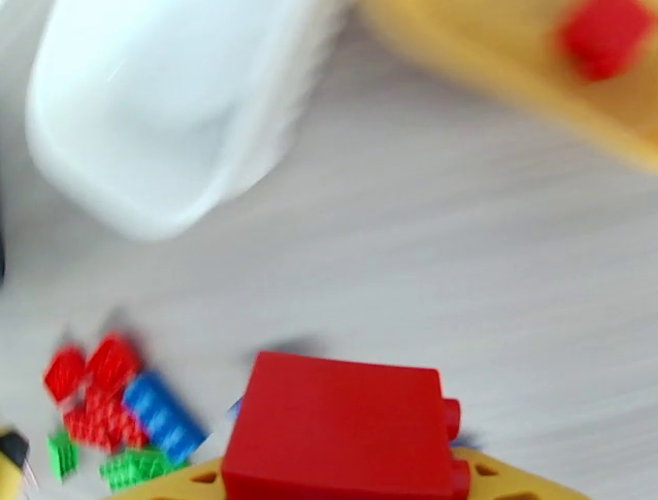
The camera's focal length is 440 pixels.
- Would point (632,330) be more than 71 mm from the camera in this shot?
- yes
- Where along the depth axis is point (566,70), counting from the camera? Measure in mm.
- around 164 mm
- Point (94,432) is how far from point (158,390)? Measure in mm.
- around 107 mm
- Depth reading at point (258,245)? Measure in mm.
- around 237 mm
- how far behind point (358,254), depth-wise, is point (94,432)? Measure in mm.
- around 88 mm
